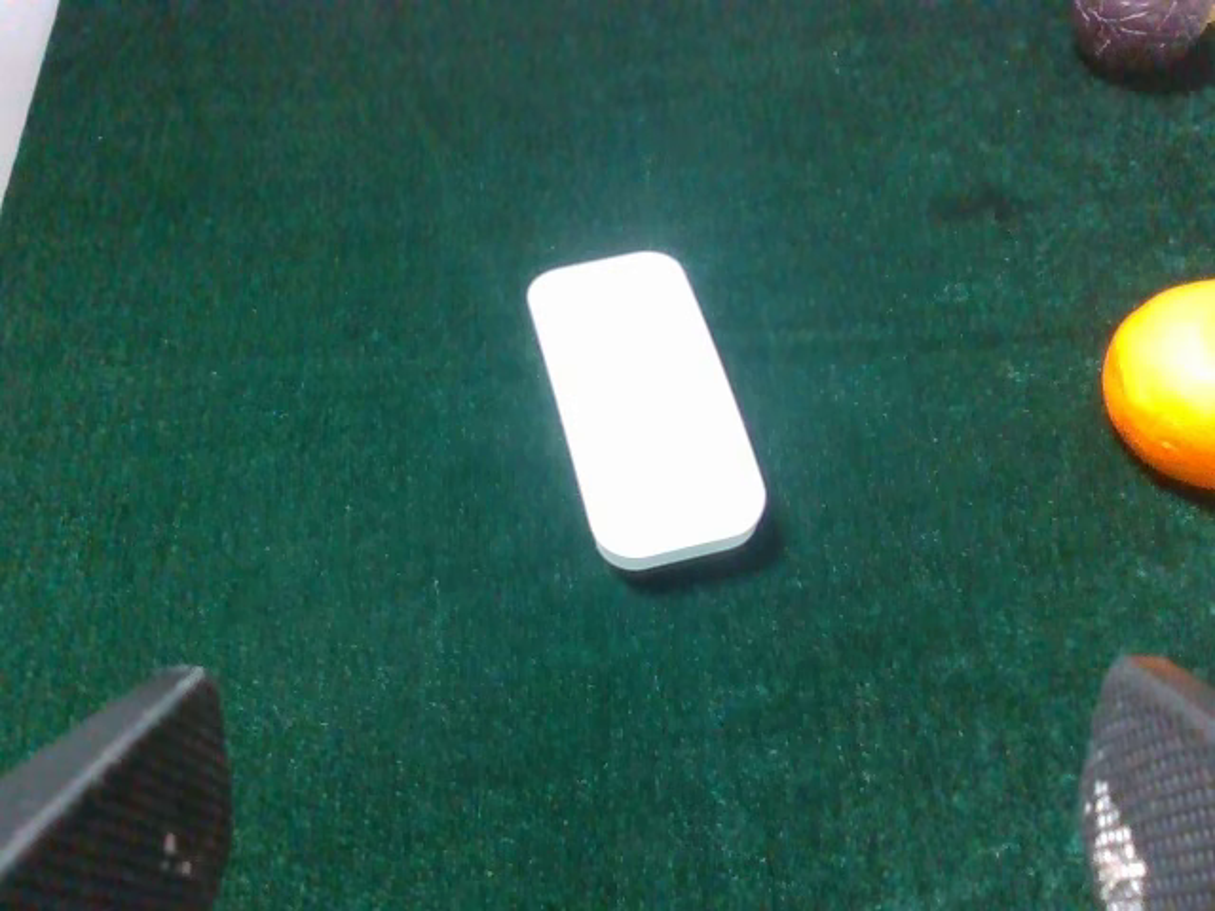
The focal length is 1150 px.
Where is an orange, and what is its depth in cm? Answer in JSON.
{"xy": [1158, 374], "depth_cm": 39.6}
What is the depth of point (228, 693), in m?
0.385
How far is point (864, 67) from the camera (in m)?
0.544
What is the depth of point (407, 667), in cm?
38.8
